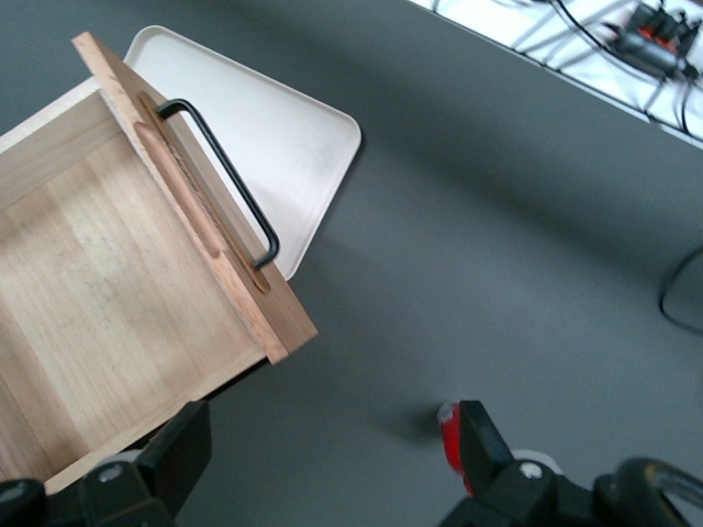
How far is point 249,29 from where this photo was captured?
0.620 meters

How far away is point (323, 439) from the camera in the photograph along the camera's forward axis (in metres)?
0.616

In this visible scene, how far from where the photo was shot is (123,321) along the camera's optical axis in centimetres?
41.4

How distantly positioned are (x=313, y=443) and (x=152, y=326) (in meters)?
0.319

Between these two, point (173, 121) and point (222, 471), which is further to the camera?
point (222, 471)

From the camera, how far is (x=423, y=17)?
60.0cm

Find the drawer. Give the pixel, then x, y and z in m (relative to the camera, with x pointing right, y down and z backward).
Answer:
[99, 296], at (-0.255, 0.033, -0.416)

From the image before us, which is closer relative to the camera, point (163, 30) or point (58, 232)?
point (58, 232)

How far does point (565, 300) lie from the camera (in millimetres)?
588

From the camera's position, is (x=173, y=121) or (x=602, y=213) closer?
(x=173, y=121)

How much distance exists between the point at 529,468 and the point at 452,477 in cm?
57.6

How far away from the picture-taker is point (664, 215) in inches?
22.71

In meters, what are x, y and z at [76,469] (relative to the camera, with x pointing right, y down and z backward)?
(-0.237, 0.174, -0.354)

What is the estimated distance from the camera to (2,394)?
40.4cm

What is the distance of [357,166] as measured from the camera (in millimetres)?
610

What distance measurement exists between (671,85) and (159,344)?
2.365 feet

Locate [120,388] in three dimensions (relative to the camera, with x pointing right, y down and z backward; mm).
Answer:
(-233, 123, -413)

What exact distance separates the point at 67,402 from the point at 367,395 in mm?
363
